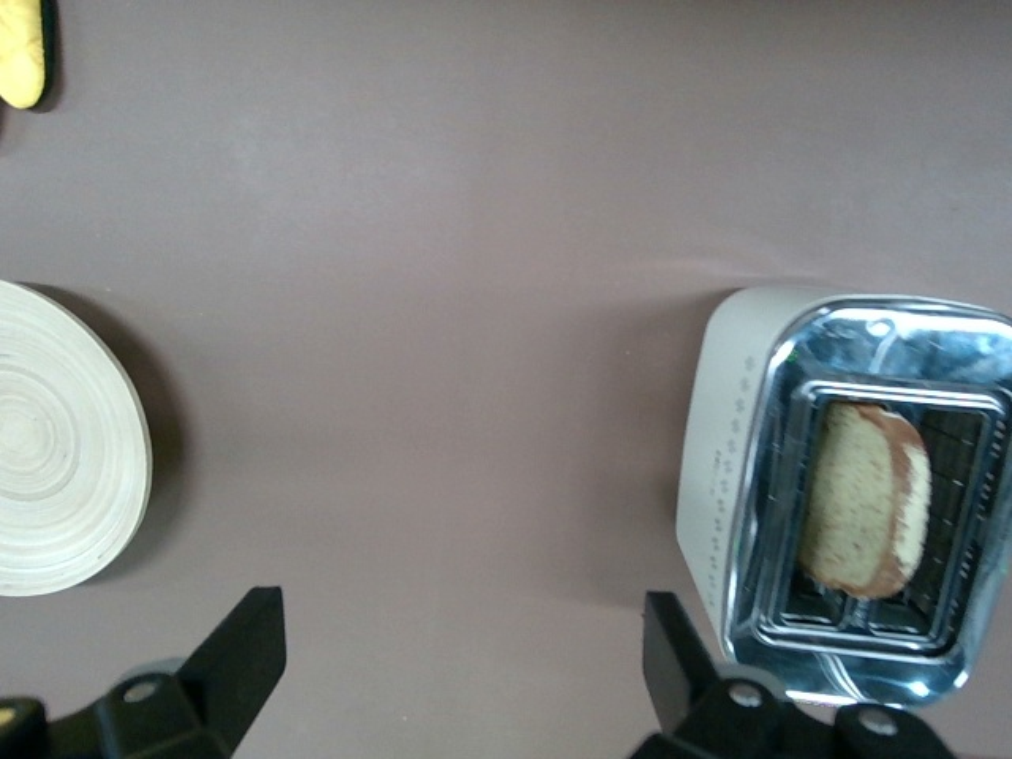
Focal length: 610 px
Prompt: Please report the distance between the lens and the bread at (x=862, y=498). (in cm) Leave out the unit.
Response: 32.3

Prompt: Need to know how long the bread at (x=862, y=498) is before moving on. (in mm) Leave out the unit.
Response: 102

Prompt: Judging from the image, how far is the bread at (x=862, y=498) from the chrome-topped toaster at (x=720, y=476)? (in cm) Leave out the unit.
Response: 9.0

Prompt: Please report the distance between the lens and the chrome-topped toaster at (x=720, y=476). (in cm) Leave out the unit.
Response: 39.7

